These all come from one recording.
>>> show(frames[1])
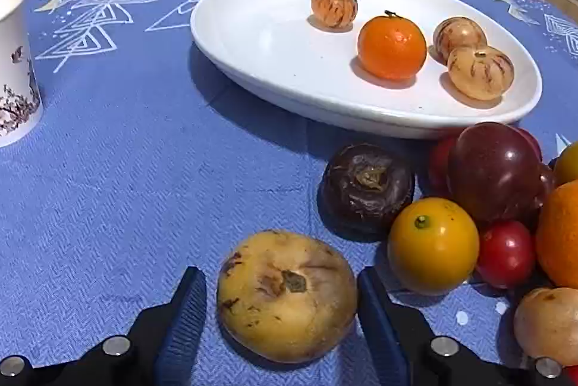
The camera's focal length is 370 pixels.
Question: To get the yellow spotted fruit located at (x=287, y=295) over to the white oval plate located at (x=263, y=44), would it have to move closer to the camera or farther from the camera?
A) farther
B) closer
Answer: A

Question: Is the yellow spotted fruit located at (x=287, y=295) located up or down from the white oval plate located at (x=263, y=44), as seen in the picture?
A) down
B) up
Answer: A

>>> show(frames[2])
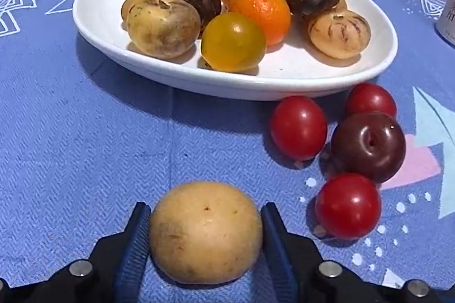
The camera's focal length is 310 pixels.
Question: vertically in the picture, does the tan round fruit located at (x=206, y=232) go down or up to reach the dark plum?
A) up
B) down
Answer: A

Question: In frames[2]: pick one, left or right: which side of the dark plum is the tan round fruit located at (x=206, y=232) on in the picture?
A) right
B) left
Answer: B

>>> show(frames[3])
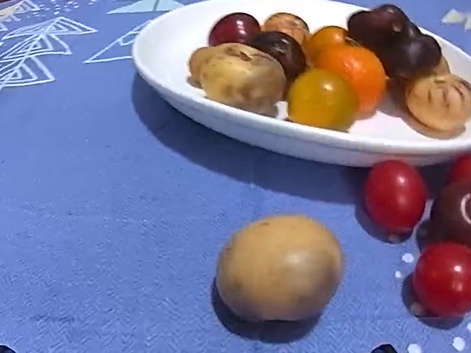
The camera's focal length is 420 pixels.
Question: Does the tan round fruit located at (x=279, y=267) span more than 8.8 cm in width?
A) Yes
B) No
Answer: B

